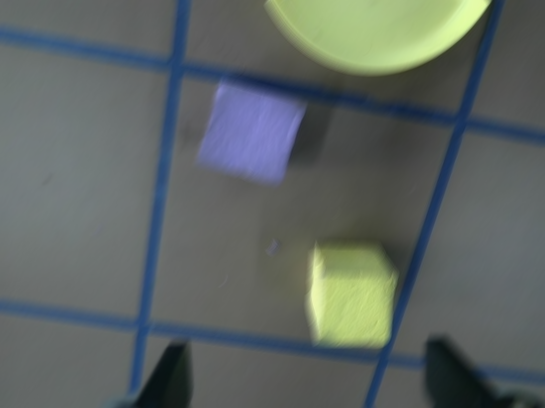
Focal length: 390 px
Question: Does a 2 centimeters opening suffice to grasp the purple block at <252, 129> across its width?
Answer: No.

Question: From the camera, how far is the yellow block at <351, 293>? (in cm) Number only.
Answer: 30.3

